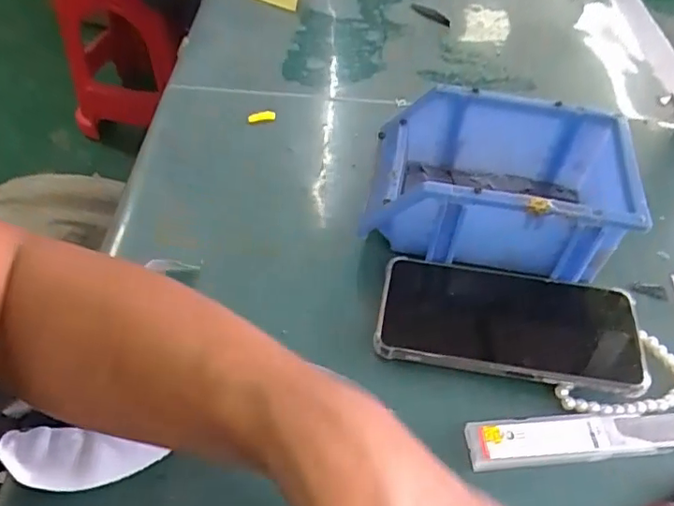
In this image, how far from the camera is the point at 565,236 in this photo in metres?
0.367

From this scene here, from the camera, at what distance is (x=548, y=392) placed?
352 millimetres

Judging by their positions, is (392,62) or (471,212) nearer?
(471,212)

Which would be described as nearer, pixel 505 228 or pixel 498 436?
pixel 498 436

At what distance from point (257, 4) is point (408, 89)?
0.890ft

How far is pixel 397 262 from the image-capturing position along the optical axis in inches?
15.66

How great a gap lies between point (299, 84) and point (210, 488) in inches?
15.61

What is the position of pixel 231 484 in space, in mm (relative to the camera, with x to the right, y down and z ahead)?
(-57, 125, 304)

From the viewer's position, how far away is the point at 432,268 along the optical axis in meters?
0.399

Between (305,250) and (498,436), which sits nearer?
(498,436)

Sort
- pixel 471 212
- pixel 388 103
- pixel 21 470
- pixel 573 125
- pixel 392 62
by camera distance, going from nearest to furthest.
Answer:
pixel 21 470 → pixel 471 212 → pixel 573 125 → pixel 388 103 → pixel 392 62

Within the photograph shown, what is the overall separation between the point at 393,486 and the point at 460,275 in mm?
251

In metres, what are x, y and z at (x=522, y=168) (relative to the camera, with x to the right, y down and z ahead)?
(0.155, -0.071, 0.462)

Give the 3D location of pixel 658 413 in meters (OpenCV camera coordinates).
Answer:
(0.196, 0.098, 0.335)

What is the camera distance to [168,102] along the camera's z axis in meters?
0.571

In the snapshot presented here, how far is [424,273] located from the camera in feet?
1.324

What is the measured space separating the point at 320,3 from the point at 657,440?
0.596 metres

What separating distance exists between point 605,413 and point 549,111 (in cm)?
22.5

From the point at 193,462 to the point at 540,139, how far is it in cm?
34.4

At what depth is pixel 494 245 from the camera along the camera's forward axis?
385 millimetres

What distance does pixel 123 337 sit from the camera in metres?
0.221

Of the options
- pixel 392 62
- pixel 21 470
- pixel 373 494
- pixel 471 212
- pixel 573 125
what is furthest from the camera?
pixel 392 62

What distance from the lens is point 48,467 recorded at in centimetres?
29.8
